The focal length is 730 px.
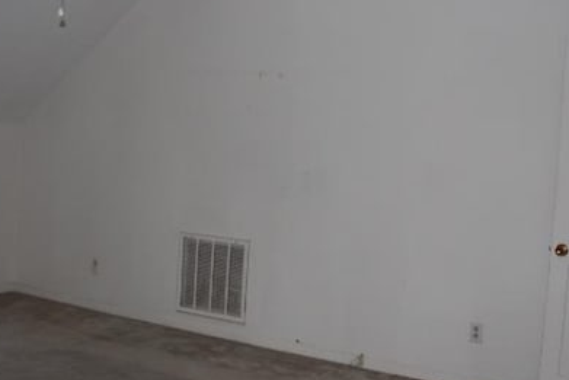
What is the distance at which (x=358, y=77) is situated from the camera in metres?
4.50

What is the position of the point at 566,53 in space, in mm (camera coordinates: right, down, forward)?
(1513, -735, 3955)

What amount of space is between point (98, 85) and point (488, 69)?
2851 mm

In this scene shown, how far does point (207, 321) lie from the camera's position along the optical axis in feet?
16.5

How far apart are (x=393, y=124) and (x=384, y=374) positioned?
151 cm

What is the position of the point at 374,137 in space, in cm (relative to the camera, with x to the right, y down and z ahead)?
(55, -32, 447)

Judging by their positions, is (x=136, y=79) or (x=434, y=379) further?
(x=136, y=79)

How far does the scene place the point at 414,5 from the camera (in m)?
4.34

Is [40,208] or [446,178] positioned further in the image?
[40,208]

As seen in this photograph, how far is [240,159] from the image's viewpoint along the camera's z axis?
16.1ft

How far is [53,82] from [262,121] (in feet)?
6.05

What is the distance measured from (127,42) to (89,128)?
0.72m

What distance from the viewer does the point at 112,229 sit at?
542 centimetres

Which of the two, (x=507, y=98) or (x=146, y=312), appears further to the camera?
(x=146, y=312)

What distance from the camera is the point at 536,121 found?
13.4 feet

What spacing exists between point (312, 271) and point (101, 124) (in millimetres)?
2000

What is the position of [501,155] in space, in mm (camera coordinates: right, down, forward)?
(1223, -199, 4166)

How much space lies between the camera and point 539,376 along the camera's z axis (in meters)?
4.09

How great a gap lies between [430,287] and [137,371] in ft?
5.86

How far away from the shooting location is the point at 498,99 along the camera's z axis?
4.16 meters

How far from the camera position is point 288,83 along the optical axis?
4714 millimetres
